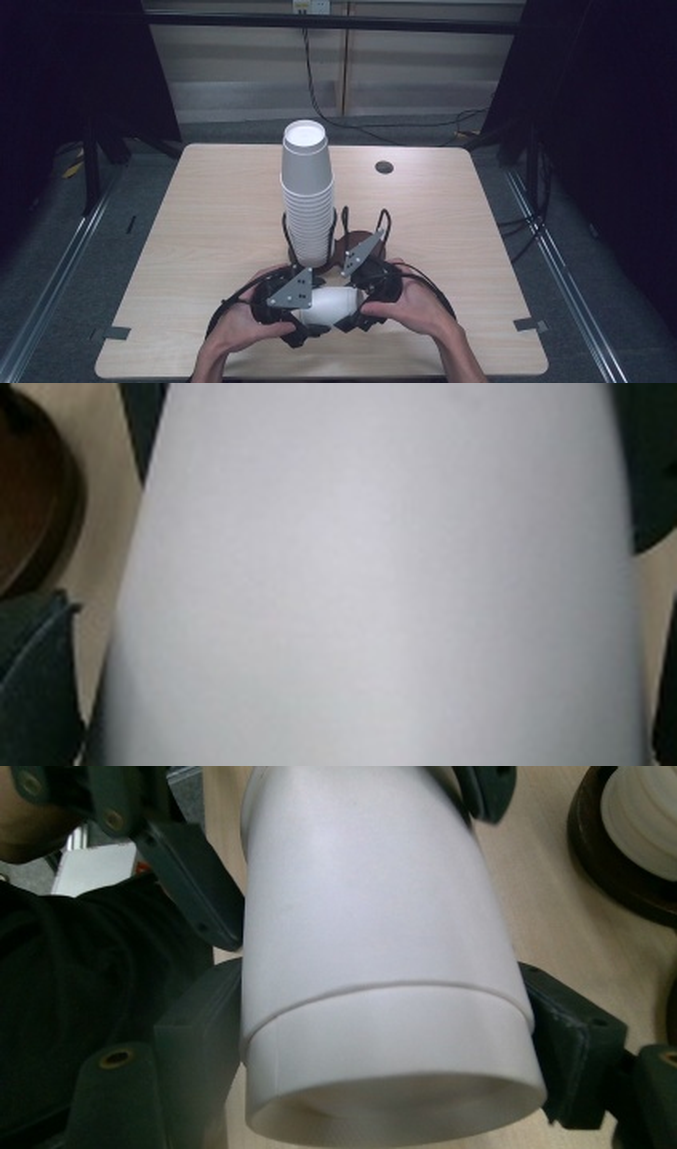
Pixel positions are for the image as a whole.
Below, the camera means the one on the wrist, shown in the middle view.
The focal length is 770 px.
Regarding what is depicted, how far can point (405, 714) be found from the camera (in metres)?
0.071

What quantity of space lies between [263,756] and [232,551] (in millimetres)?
22

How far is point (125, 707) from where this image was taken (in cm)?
8.0

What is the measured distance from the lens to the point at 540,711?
7.5 centimetres

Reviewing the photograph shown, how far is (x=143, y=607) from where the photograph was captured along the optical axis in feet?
0.279

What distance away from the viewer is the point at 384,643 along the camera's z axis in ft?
0.241

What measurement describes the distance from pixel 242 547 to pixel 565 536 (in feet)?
0.111

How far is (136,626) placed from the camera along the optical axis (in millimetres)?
85

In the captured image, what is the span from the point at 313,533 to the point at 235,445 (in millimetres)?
16

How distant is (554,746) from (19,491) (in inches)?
7.31

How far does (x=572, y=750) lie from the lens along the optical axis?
0.075 metres

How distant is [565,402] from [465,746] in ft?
0.135

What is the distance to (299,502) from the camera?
80mm

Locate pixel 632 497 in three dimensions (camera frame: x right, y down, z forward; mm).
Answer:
(36, -9, 96)

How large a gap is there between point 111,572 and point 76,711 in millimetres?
126

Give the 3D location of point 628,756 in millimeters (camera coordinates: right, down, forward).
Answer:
(29, 19, 80)

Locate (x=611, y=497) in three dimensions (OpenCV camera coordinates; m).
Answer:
(0.031, -0.009, 0.089)

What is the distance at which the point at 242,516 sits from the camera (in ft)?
0.267
